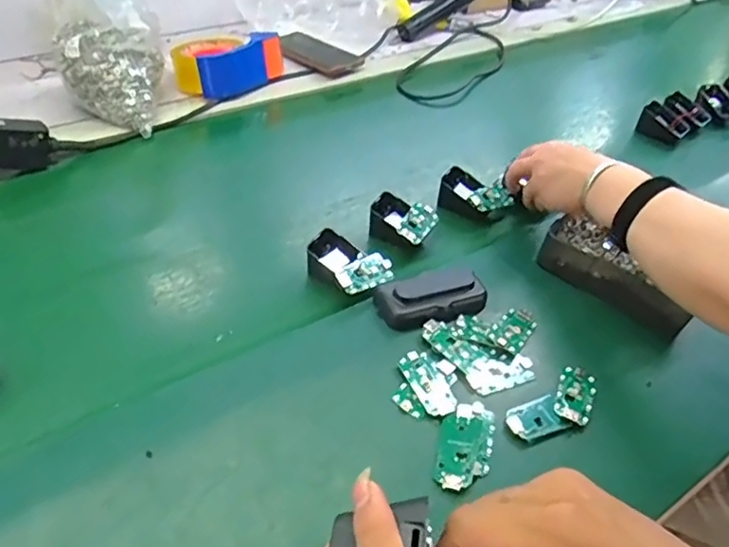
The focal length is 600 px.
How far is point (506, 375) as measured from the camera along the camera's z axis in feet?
1.757

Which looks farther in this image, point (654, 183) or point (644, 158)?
point (644, 158)

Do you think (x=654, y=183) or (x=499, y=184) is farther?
(x=499, y=184)

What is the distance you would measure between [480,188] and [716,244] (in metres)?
0.276

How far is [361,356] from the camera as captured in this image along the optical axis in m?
0.535

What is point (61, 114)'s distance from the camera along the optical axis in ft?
2.701

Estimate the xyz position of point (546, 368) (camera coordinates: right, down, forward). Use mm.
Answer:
(167, 87, 547)

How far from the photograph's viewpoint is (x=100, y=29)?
0.794m

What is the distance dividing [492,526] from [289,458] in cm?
25.6

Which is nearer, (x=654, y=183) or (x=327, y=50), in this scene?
(x=654, y=183)

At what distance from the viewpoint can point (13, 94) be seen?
83.6 centimetres

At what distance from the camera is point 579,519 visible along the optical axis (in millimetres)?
222

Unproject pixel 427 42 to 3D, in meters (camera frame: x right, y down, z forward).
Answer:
(0.119, -0.439, 1.131)

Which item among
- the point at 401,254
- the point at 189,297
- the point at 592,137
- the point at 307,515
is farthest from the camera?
the point at 592,137

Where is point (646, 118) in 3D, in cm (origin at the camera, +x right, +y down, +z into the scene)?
(42.0, -23.1, 89.0)

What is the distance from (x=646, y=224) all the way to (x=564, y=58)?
80.1 centimetres

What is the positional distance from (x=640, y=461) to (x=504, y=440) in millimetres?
118

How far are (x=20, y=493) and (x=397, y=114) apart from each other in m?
0.755

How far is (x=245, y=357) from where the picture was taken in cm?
54.3

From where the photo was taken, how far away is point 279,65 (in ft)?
2.977

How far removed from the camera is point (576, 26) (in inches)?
47.32

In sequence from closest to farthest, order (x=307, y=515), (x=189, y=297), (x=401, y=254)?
(x=307, y=515) → (x=189, y=297) → (x=401, y=254)

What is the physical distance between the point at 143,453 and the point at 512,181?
1.569ft
